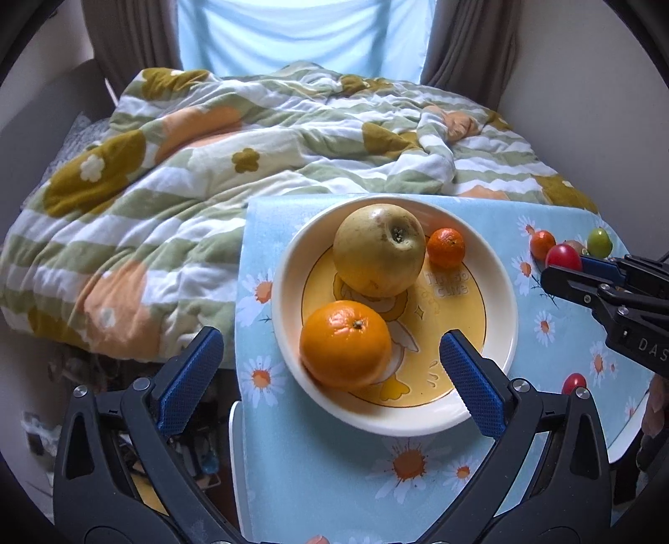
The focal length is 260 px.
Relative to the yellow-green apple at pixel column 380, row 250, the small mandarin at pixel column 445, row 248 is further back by 1.7 inches.
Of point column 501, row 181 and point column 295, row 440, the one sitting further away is point column 501, row 181.
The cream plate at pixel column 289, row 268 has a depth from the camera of 7.5 inches.
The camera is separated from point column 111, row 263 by 16.0 inches.
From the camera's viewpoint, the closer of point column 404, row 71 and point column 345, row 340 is point column 345, row 340.
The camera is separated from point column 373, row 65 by 44.1 inches.
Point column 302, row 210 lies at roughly 10.5 inches from the camera.
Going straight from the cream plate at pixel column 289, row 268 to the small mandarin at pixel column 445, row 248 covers 5.2 inches.
